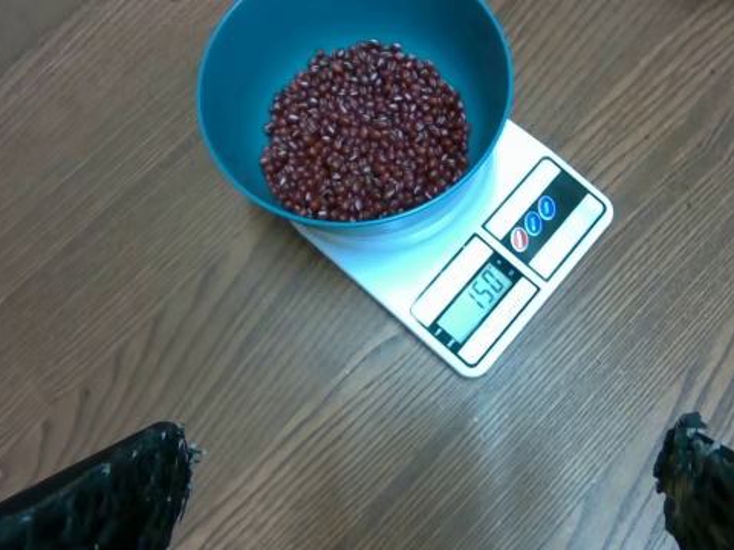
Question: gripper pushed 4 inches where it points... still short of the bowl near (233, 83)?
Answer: yep

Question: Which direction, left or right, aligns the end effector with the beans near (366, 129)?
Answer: left

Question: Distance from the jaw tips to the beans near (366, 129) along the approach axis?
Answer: approximately 0.24 meters

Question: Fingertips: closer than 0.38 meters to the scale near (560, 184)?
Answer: yep

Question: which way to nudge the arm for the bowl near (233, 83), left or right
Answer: left

